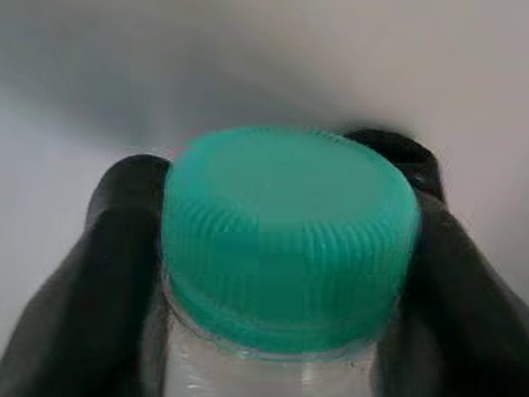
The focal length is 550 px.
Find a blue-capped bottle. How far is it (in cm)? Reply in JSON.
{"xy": [292, 224], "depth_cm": 6.1}
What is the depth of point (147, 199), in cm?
7.6
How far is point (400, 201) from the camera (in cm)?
6.9
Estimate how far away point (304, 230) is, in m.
0.061
